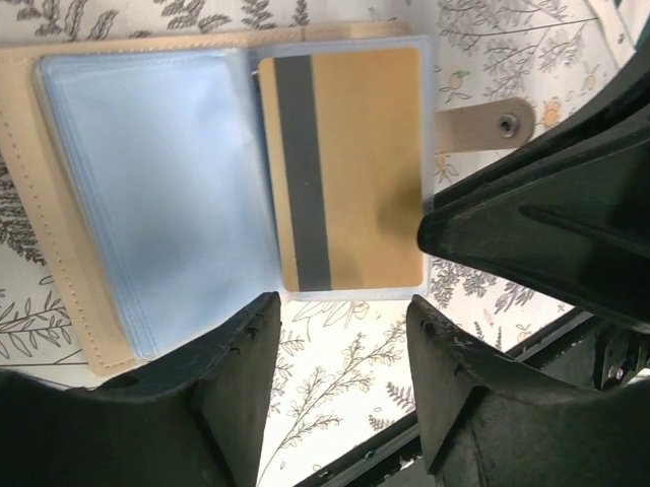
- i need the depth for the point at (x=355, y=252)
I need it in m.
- 0.167 metres
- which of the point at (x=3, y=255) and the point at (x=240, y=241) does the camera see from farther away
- the point at (x=240, y=241)
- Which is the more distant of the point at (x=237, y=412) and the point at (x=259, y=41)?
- the point at (x=259, y=41)
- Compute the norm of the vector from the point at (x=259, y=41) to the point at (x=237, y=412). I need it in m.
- 0.126 metres
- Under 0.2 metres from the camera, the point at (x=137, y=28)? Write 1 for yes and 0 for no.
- 1
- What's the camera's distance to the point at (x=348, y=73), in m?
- 0.146 metres
